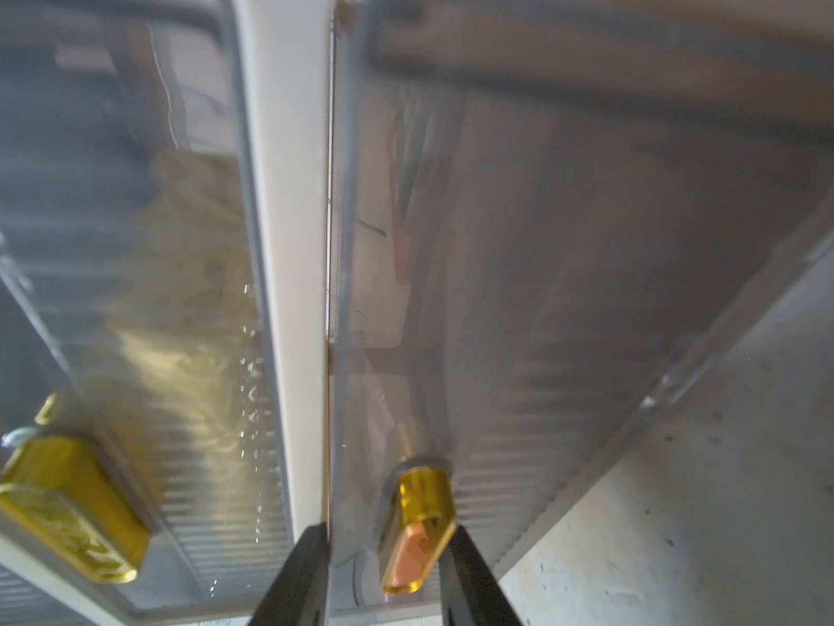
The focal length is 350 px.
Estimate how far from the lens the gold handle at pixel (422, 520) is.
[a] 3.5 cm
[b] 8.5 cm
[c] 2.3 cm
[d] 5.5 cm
[b] 8.5 cm
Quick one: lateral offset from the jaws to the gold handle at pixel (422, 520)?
Right 0.8 cm.
